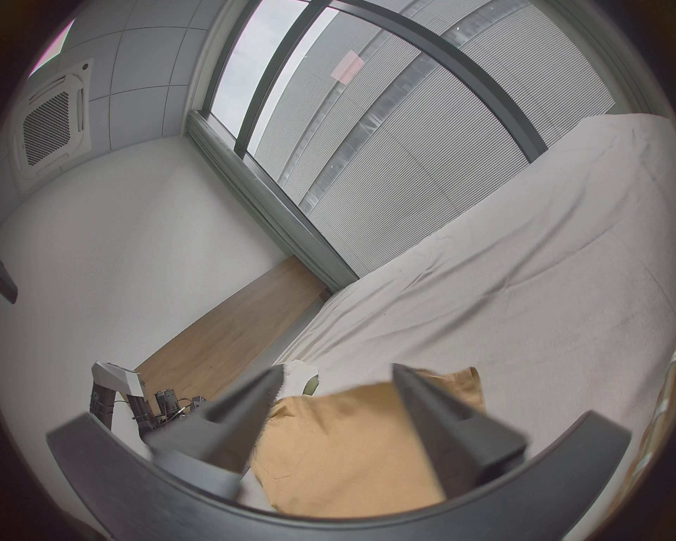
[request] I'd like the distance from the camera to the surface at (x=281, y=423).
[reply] 32.6 centimeters
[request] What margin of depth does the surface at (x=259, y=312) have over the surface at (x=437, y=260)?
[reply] 55.9 centimeters
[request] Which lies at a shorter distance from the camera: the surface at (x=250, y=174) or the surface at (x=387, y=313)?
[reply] the surface at (x=387, y=313)
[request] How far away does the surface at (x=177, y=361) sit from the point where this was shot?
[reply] 71.1 centimeters
